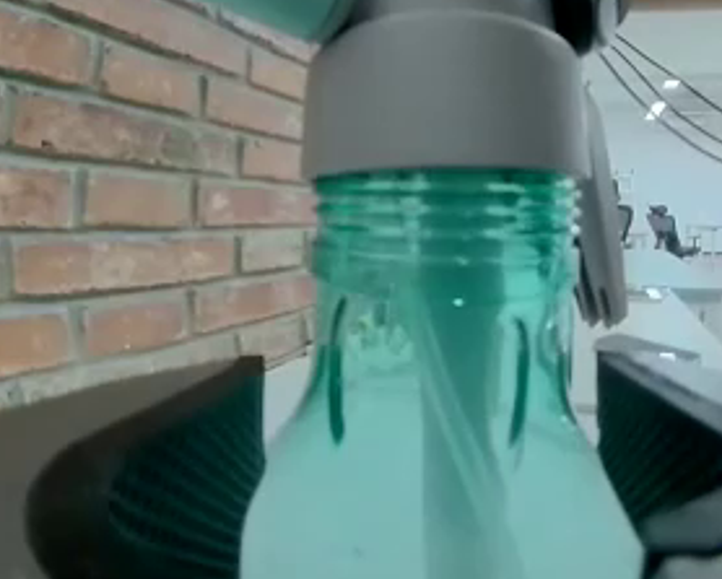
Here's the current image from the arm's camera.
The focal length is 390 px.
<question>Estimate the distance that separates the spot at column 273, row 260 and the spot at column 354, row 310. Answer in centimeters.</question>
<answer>46.7</answer>
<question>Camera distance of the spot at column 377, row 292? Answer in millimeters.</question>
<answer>74</answer>
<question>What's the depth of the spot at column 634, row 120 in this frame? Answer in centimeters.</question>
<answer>333.9</answer>
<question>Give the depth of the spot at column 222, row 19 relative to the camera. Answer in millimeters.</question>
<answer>377</answer>
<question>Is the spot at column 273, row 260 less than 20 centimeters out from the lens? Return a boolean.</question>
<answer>False</answer>
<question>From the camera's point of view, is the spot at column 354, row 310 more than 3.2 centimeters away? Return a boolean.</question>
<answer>True</answer>
